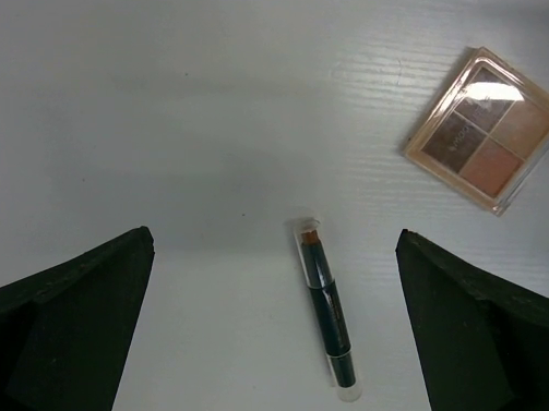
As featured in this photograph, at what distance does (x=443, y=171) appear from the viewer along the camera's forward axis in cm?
23.4

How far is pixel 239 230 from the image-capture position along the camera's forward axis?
0.834 ft

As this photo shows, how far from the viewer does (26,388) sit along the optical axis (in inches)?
3.35

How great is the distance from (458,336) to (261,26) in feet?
0.588

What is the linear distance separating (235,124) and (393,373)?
191 mm

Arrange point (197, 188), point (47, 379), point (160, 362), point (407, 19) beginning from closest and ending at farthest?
point (47, 379) < point (407, 19) < point (197, 188) < point (160, 362)

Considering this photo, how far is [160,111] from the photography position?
0.766ft

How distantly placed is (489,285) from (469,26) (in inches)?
6.79

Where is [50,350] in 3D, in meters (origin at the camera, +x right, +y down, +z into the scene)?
(-0.047, 0.030, 0.092)

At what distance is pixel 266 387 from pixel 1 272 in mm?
182

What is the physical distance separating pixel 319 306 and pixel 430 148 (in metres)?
0.112

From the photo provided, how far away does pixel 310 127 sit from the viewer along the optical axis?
0.233 meters

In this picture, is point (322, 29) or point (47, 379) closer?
point (47, 379)

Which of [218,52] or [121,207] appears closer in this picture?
[218,52]

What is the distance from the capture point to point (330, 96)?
22.7 centimetres

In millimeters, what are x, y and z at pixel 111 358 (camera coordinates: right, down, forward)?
(-45, 42, 122)

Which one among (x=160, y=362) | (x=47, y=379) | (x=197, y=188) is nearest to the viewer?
(x=47, y=379)

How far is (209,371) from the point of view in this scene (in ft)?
0.943

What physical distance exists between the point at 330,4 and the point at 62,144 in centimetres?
16.4

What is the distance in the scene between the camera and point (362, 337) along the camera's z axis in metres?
0.274

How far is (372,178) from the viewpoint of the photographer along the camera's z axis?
0.240 metres

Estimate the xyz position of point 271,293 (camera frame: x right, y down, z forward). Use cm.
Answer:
(-0.2, 5.4, 26.7)

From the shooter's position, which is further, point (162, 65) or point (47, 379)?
point (162, 65)
